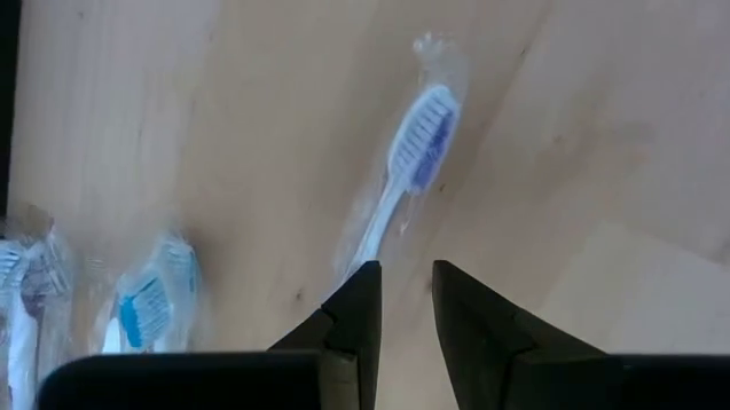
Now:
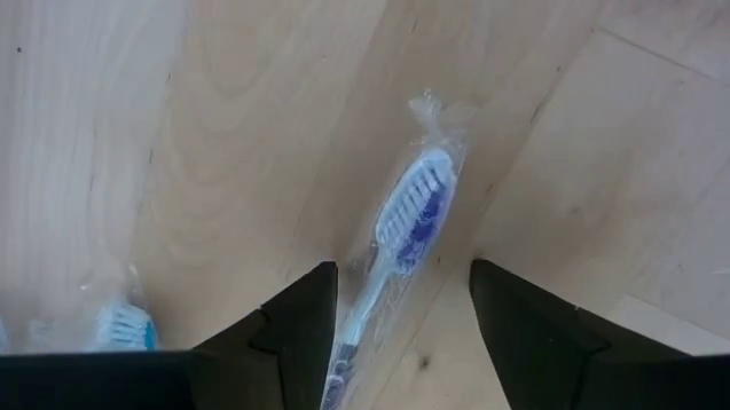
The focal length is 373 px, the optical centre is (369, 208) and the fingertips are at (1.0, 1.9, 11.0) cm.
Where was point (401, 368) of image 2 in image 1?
[411, 289]
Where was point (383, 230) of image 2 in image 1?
[396, 155]
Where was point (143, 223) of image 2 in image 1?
[186, 164]
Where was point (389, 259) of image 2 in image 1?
[403, 179]
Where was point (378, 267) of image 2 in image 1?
[393, 188]
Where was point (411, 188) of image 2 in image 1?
[421, 119]
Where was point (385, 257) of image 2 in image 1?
[400, 178]
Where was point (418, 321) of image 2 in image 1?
[428, 239]
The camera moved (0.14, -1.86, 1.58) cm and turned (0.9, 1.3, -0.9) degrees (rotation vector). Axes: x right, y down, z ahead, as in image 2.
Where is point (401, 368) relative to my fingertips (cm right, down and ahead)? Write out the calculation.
In image 1: (411, 289)
Lens distortion: small
Corrected for the turn = (411, 289) rotated by (-0.9, -1.3, 0.9) degrees = (401, 296)
Parallax in y = 296 - 368 = -72 px
Pixels from centre = 296 - 208 = 88 px
Depth = (focal length × move down - pixels from centre × move ahead) / parallax = (373 × (-1.86) - 88 × 1.58) / (-72) = (-693.78 - 139.04) / (-72) = -832.82 / (-72) = 11.6 cm
Right of the camera = (x - centre x) × depth / focal length = (401 - 369) × 11.6 / 373 = 1.0 cm
Down from the camera = (y - centre y) × depth / focal length = (368 - 208) × 11.6 / 373 = 5.0 cm
From the fingertips = (right, down, depth) - fingertips = (1.0, 5.0, 11.6) - (1.0, 1.9, 11.0) = (0.0, 3.1, 0.6) cm
Between the fingers? no
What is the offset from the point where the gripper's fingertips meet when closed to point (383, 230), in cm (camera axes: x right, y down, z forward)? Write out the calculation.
In image 1: (396, 155)
Lens distortion: small
Corrected for the turn = (396, 155) rotated by (-0.9, -1.3, 0.9) degrees = (388, 161)
Parallax in y = 161 - 230 = -69 px
Pixels from centre = 161 - 208 = -47 px
Depth = (focal length × move down - pixels from centre × move ahead) / parallax = (373 × (-1.86) - (-47) × 1.58) / (-69) = (-693.78 - (-74.26)) / (-69) = -619.52 / (-69) = 9.0 cm
Right of the camera = (x - centre x) × depth / focal length = (383 - 369) × 9.0 / 373 = 0.3 cm
Down from the camera = (y - centre y) × depth / focal length = (230 - 208) × 9.0 / 373 = 0.5 cm
From the fingertips = (right, down, depth) - fingertips = (0.3, 0.5, 9.0) - (1.0, 1.9, 11.0) = (-0.7, -1.4, -2.0) cm
Between the fingers? no
